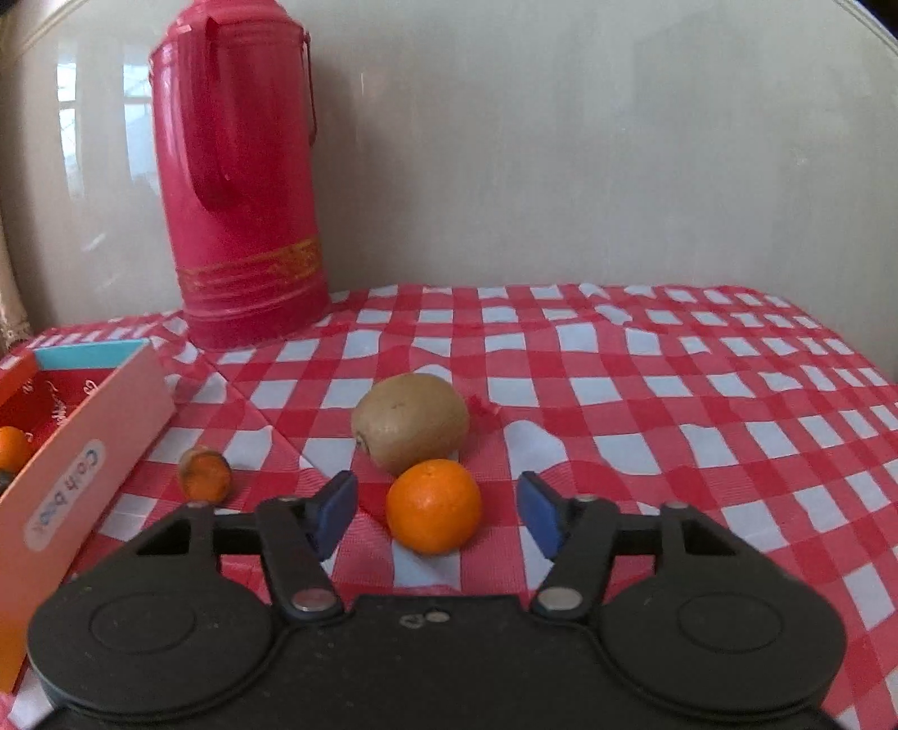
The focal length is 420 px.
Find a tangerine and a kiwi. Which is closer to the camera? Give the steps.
Tangerine: at (435, 508), depth ~ 14.9 cm
Kiwi: at (413, 419), depth ~ 18.8 cm
Compare the depths: 14.9 < 18.8
Closer: tangerine
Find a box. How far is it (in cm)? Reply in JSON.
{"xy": [91, 406], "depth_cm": 16.9}
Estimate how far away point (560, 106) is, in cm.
35.7
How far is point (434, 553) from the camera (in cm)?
15.7
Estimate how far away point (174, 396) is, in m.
0.273
